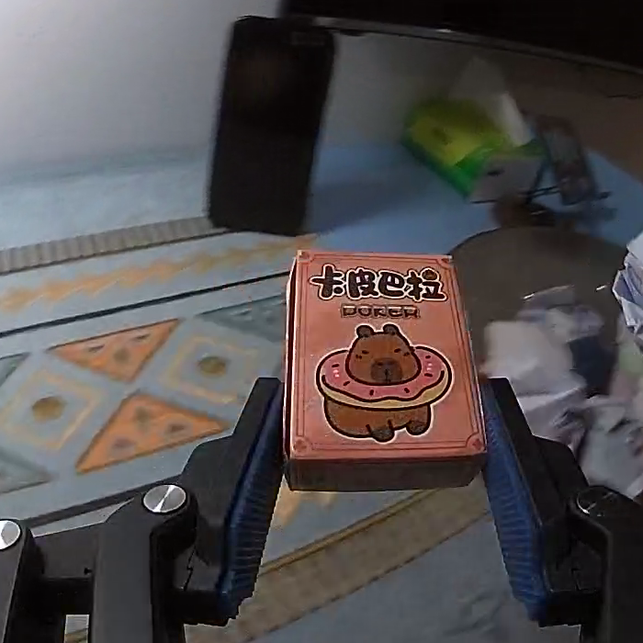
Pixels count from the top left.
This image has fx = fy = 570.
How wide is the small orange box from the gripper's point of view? ~3.8 cm
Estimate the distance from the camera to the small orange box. ~11.0 cm
